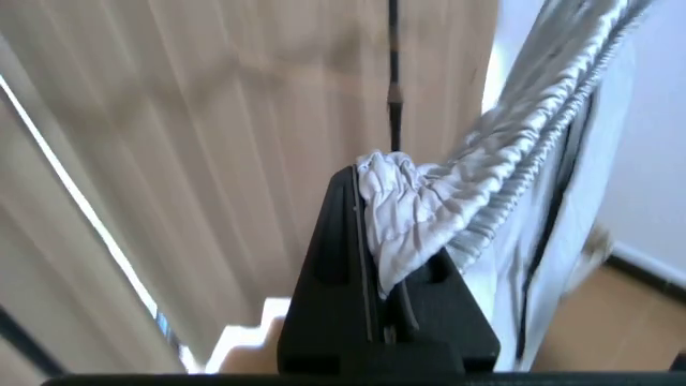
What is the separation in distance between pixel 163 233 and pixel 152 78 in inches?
14.49

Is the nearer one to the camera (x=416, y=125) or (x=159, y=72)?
(x=159, y=72)

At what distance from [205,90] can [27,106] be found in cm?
29.9

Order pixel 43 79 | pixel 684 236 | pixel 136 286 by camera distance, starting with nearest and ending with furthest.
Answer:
pixel 43 79
pixel 136 286
pixel 684 236

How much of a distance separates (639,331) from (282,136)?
1.31 m

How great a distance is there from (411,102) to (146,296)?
0.96 metres

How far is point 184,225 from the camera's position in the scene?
861 mm

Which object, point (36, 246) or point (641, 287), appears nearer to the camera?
point (36, 246)

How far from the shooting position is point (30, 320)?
2.431ft

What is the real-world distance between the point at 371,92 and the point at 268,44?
352 mm

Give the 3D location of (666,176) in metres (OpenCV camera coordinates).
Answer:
(1.016, -0.043, 1.078)

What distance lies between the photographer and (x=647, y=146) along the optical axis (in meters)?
1.08

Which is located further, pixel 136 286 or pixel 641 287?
pixel 641 287

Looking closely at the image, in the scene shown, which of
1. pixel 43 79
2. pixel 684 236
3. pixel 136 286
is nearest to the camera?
pixel 43 79

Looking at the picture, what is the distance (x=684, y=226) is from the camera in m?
1.10

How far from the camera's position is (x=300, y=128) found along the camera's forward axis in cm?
94.9

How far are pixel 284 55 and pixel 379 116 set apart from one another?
380 mm

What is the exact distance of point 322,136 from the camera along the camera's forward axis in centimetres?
99.7

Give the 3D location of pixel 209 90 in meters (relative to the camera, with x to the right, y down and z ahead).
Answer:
(-0.282, -0.217, 0.759)

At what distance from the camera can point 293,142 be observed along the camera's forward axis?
3.141 feet

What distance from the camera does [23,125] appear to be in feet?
1.95

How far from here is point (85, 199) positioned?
69.9 centimetres

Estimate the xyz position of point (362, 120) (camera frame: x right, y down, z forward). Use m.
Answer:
(0.070, -0.212, 1.060)
